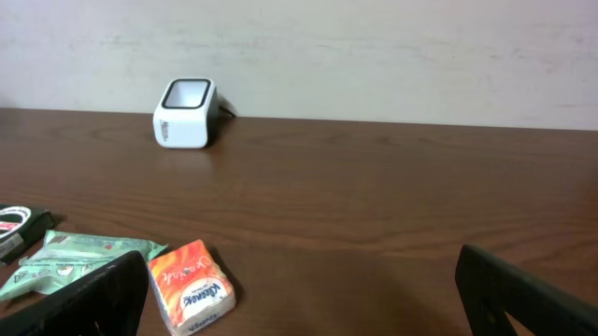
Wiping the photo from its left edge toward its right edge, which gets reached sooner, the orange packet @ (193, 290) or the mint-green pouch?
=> the mint-green pouch
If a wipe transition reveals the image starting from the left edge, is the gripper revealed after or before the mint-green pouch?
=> after
